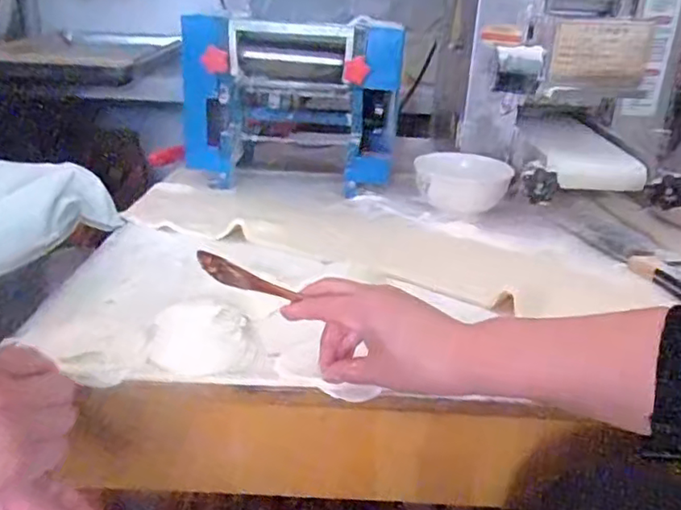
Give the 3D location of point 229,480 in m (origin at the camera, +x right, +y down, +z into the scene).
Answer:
(-0.106, 0.216, 0.574)

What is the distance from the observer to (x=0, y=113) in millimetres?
1197

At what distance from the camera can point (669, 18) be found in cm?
82.2

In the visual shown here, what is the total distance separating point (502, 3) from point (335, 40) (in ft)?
0.787

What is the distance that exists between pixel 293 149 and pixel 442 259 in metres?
0.432

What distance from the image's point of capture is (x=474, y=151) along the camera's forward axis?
934 mm

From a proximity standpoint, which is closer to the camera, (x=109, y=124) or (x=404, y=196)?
(x=404, y=196)

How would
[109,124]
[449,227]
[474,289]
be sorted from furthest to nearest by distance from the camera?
[109,124] → [449,227] → [474,289]

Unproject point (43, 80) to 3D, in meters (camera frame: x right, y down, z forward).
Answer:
(-0.579, -0.341, 1.167)

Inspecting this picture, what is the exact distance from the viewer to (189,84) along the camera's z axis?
2.814 ft

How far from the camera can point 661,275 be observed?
687 millimetres

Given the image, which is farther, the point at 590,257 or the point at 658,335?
the point at 590,257

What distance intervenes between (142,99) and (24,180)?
1.819 ft

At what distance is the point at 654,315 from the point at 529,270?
1.133ft

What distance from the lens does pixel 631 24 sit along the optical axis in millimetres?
748

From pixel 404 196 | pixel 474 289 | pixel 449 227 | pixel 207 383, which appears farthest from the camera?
pixel 404 196

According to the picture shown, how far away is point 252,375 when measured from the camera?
0.508 m

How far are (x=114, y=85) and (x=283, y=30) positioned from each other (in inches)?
20.55

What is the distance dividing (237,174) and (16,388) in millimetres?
639

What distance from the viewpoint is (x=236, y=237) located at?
74.8cm

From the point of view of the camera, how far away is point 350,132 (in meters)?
0.958

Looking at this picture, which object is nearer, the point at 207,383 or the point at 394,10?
the point at 207,383

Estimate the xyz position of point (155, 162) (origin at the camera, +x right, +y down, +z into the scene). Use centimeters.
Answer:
(-32.0, -16.0, 103.6)
